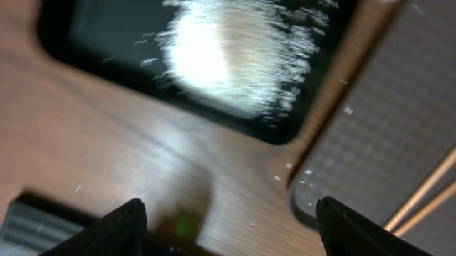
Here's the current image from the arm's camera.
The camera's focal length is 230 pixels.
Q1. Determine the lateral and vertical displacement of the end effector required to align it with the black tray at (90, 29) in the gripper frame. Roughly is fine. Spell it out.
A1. left fifteen centimetres, up six centimetres

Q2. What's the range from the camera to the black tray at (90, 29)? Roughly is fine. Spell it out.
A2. twenty-four centimetres

